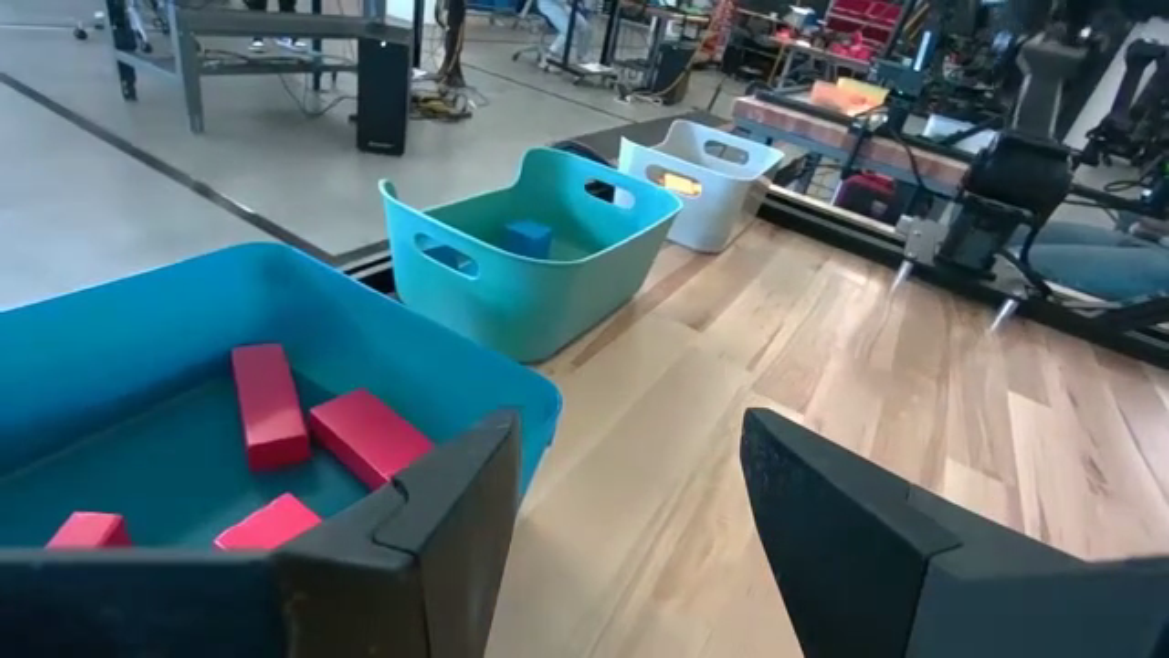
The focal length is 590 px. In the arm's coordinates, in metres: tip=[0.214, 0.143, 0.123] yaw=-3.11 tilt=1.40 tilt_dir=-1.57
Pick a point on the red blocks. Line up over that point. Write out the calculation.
Red blocks: pixel (375, 439)
Where the gripper would land: below the picture
Gap right in the picture ≈ -0.084 m
Gap up in the picture ≈ 0.120 m
Picture right, in the arm's axes = (cos(yaw), sin(yaw)) = (cos(-3.11), sin(-3.11)) = (-1.000, -0.032)
Picture up, in the arm's axes = (-sin(yaw), cos(yaw)) = (0.032, -1.000)
Move = gap right * picture right + gap up * picture up = -0.084 * (-1.000, -0.032) + 0.120 * (0.032, -1.000) = (0.088, -0.117) m
New position = tip + move = (0.214, 0.143) + (0.088, -0.117) = (0.302, 0.026) m
Length of the move = sqrt(0.088^2 + (-0.117)^2) = 0.146 m
Lined up before the move (within 0.02 m)? 0.146 >= 0.02, so no
